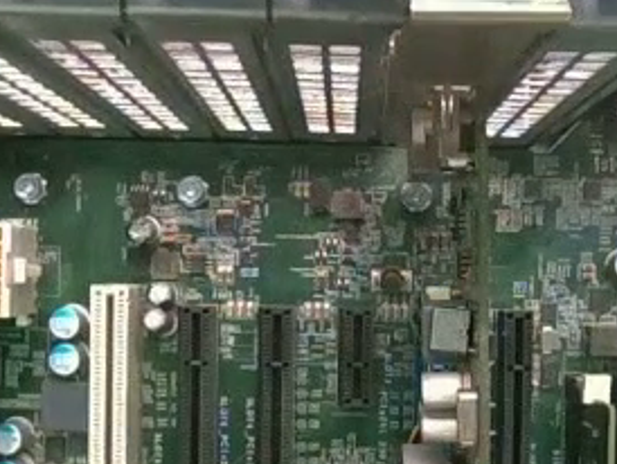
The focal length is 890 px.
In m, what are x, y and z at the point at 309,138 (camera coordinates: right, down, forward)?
(0.001, -0.024, 0.234)

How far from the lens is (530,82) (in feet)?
0.534

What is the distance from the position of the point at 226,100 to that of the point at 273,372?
75 millimetres

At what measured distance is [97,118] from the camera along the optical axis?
21.0 cm

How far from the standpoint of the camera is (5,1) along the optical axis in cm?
13.0

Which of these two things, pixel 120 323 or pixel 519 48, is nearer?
pixel 519 48

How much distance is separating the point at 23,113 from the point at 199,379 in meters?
0.076

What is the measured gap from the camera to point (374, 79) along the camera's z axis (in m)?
0.165

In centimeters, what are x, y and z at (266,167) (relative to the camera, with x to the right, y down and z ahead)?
(-1.0, -1.7, 23.6)

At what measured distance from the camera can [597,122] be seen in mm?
233

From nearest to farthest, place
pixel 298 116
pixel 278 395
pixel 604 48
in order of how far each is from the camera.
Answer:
pixel 604 48 < pixel 298 116 < pixel 278 395

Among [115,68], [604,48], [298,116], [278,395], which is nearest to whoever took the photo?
[604,48]

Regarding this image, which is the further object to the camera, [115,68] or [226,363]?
[226,363]

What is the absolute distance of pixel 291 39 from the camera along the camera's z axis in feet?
0.456

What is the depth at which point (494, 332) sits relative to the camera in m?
0.227

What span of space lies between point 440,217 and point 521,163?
0.026 meters

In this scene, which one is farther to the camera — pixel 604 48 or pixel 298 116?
pixel 298 116

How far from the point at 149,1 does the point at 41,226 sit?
0.122 meters

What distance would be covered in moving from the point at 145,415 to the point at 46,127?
0.077m

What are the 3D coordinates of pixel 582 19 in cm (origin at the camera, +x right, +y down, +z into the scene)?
(3.9, -3.1, 12.7)

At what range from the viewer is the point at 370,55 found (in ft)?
0.482

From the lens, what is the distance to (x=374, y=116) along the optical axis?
0.199 m

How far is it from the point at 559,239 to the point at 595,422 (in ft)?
0.167
